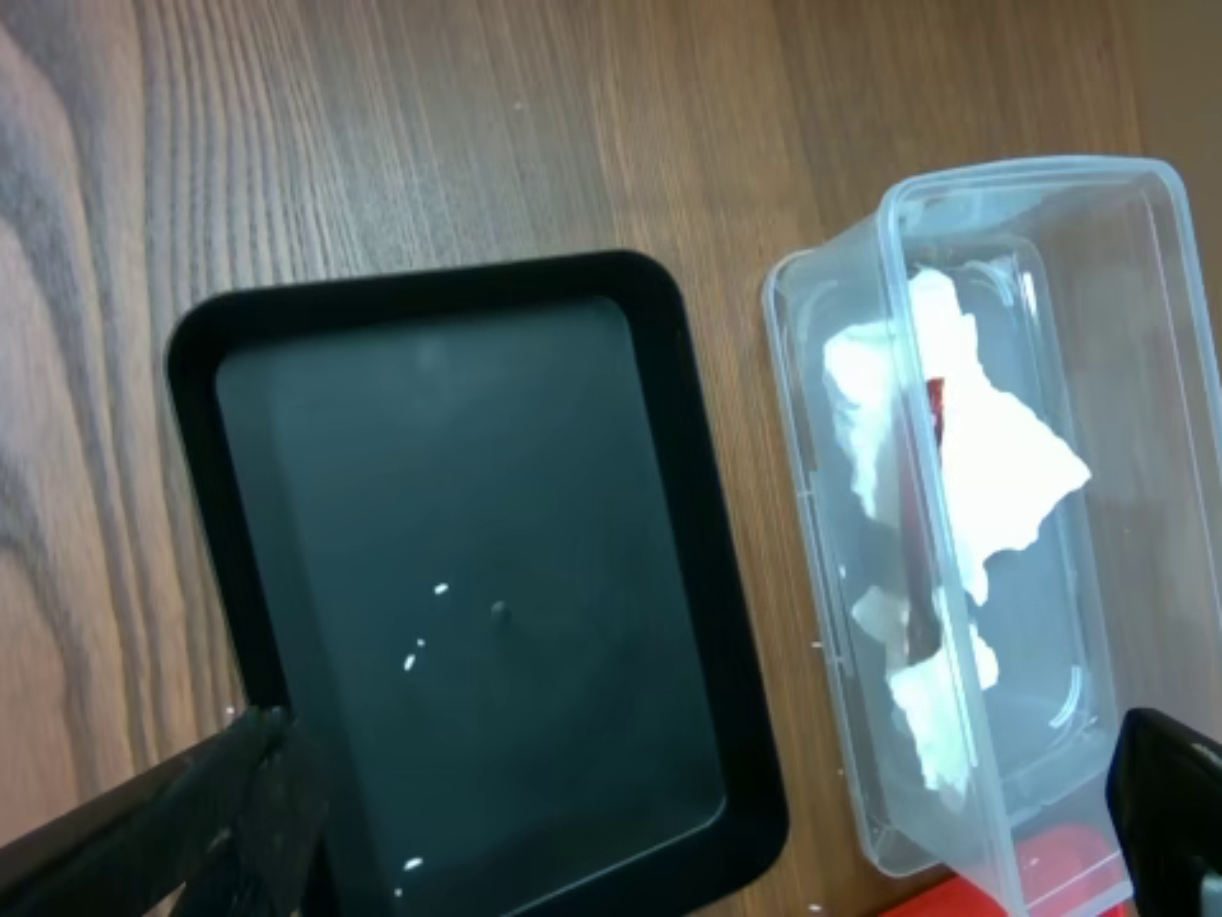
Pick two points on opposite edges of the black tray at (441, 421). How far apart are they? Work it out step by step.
Physical size: about 19.8 cm
Edge pixels: (235, 649), (728, 546)
Size in pixels = sqrt((728 - 235)^2 + (649 - 546)^2) = 504 px
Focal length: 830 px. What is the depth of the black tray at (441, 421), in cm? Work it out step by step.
Distance from the camera = focal length * physical size / size in pixels = 830 * 19.8 / 504 = 32.6 cm
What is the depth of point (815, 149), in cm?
42.8
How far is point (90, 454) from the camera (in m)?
0.288
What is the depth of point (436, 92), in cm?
34.6
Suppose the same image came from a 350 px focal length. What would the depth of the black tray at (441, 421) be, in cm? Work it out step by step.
Distance from the camera = focal length * physical size / size in pixels = 350 * 19.8 / 504 = 13.8 cm
